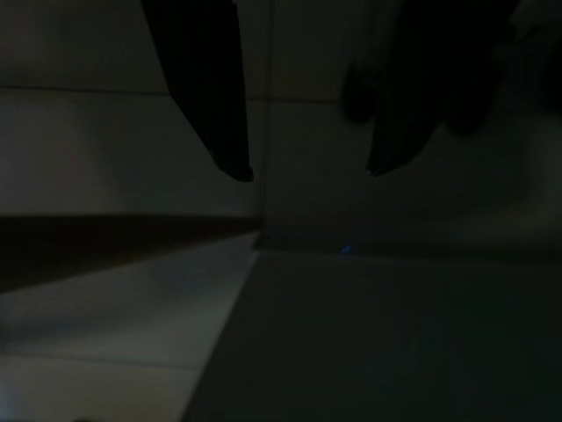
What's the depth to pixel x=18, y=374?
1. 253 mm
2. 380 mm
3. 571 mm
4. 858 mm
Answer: 4
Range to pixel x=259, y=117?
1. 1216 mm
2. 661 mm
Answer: 2
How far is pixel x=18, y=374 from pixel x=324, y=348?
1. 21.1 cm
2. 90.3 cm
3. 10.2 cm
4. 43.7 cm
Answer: 2
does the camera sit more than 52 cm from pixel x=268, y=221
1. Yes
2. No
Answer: 1
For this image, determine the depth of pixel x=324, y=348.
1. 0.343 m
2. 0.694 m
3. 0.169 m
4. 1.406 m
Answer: 1
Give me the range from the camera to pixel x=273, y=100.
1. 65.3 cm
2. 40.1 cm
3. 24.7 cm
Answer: 1
